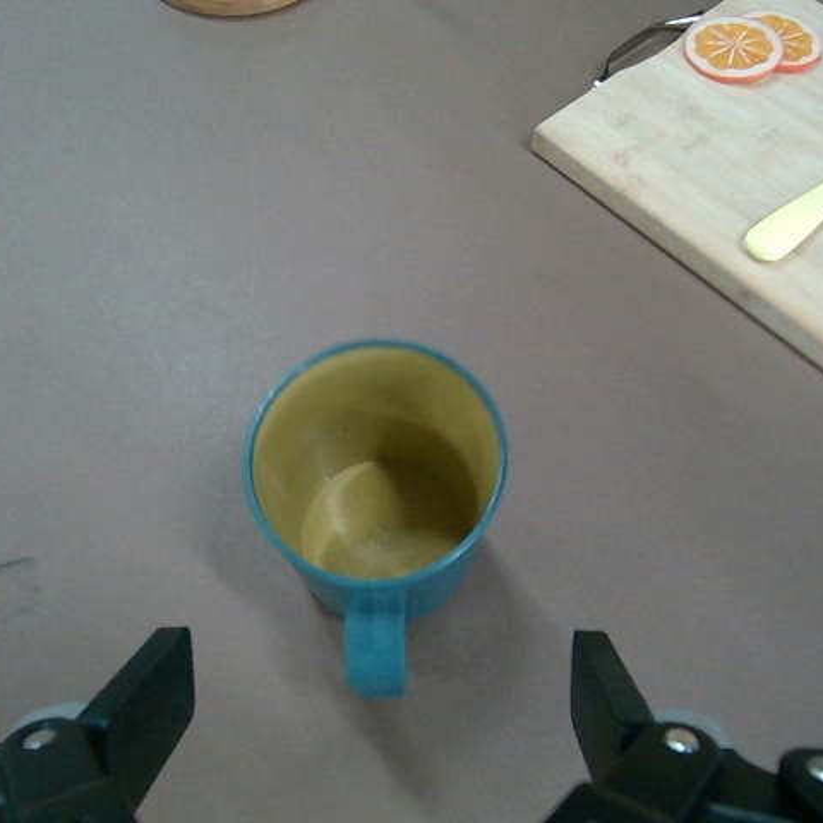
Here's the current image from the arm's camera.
Is a right pan the correct fix for the bamboo cutting board at pixel column 690, row 155 being off-centre? Answer in JSON.

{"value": "yes"}

Moving the bamboo cutting board at pixel column 690, row 155 away from the photo's centre by pulling: which side is the puller on, right or left? Answer in JSON.

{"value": "right"}

